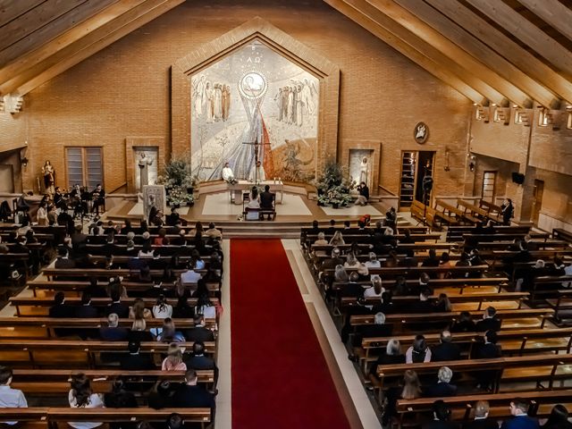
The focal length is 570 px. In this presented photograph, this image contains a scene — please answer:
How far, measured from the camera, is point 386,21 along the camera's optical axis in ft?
59.4

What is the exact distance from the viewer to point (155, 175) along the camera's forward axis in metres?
22.0

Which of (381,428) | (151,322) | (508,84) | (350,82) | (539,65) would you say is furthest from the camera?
(350,82)

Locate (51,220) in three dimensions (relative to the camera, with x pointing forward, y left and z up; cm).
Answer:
(1491, 609, -15)

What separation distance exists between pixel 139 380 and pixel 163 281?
148 inches

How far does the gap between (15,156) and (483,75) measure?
1660 centimetres

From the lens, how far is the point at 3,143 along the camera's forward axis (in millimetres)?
19109

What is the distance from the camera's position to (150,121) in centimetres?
2167

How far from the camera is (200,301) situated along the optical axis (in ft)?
29.2

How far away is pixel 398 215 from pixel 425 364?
550 inches

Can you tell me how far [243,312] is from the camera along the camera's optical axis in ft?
35.6

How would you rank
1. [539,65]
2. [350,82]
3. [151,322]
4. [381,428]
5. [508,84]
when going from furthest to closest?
1. [350,82]
2. [508,84]
3. [539,65]
4. [151,322]
5. [381,428]

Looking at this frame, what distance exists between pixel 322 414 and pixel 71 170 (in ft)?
56.6

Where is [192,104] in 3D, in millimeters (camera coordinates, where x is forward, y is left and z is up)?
(21953, 3568, 4217)

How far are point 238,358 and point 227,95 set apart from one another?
50.4ft

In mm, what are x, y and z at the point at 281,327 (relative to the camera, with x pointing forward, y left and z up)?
(10172, 87, -2001)

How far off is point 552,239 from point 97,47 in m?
16.0

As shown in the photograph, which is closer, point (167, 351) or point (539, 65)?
point (167, 351)

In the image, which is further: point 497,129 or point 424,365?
point 497,129

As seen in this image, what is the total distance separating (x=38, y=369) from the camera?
24.8ft

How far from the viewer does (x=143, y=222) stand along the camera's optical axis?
45.4 feet

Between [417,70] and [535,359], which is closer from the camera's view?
[535,359]

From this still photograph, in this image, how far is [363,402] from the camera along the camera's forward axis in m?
7.77
